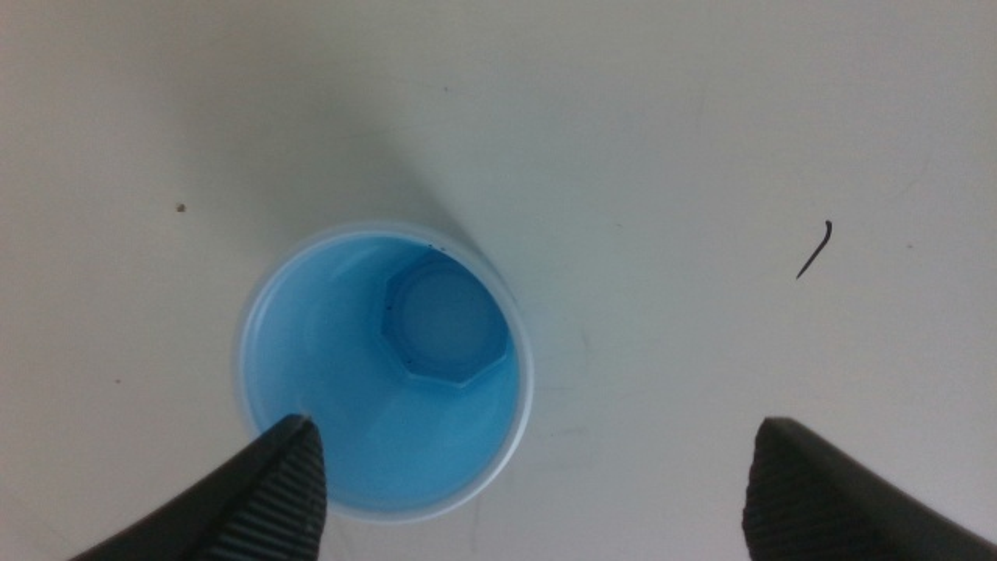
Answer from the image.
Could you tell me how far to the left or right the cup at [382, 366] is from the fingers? Left 1.8 inches.
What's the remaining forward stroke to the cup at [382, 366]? Around 4.4 inches.
